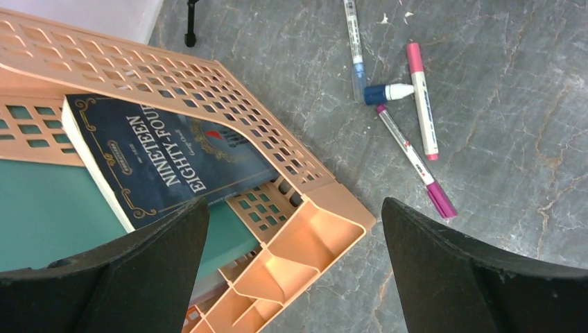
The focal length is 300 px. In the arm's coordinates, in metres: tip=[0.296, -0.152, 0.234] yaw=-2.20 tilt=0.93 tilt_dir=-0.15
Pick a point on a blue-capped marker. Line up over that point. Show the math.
Blue-capped marker: at (378, 94)
Going straight down, the gripper lands at: (399, 167)
Offset right in the picture ≈ -0.018 m
Offset up in the picture ≈ 0.081 m
Picture right, in the arm's axes = (cos(yaw), sin(yaw)) = (cos(-2.20), sin(-2.20)) = (-0.589, -0.808)
Picture up, in the arm's axes = (-sin(yaw), cos(yaw)) = (0.808, -0.589)
Move = offset right * picture right + offset up * picture up = -0.018 * (-0.589, -0.808) + 0.081 * (0.808, -0.589) = (0.076, -0.033) m
Goal = tip + move = (0.296, -0.152) + (0.076, -0.033) = (0.372, -0.185) m
Length of the move = sqrt(0.076^2 + (-0.033)^2) = 0.083 m
Lined up before moving (within 0.02 m)? 0.083 >= 0.02, so no
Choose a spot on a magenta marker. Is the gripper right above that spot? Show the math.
Magenta marker: at (437, 195)
Going straight down, the gripper lands at: (399, 167)
Offset right in the picture ≈ 0.042 m
Offset up in the picture ≈ -0.027 m
Picture right, in the arm's axes = (cos(yaw), sin(yaw)) = (cos(-2.20), sin(-2.20)) = (-0.589, -0.808)
Picture up, in the arm's axes = (-sin(yaw), cos(yaw)) = (0.808, -0.589)
Move = offset right * picture right + offset up * picture up = 0.042 * (-0.589, -0.808) + (-0.027) * (0.808, -0.589) = (-0.047, -0.018) m
Goal = tip + move = (0.296, -0.152) + (-0.047, -0.018) = (0.249, -0.170) m
Length of the move = sqrt((-0.047)^2 + (-0.018)^2) = 0.050 m
Lined up (within 0.02 m)? 0.050 >= 0.02, so no
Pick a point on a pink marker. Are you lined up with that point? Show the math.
Pink marker: at (415, 60)
Going straight down, the gripper lands at: (399, 167)
Offset right in the picture ≈ 0.018 m
Offset up in the picture ≈ 0.112 m
Picture right, in the arm's axes = (cos(yaw), sin(yaw)) = (cos(-2.20), sin(-2.20)) = (-0.589, -0.808)
Picture up, in the arm's axes = (-sin(yaw), cos(yaw)) = (0.808, -0.589)
Move = offset right * picture right + offset up * picture up = 0.018 * (-0.589, -0.808) + 0.112 * (0.808, -0.589) = (0.080, -0.081) m
Goal = tip + move = (0.296, -0.152) + (0.080, -0.081) = (0.376, -0.233) m
Length of the move = sqrt(0.080^2 + (-0.081)^2) = 0.114 m
Lined up (within 0.02 m)? 0.114 >= 0.02, so no
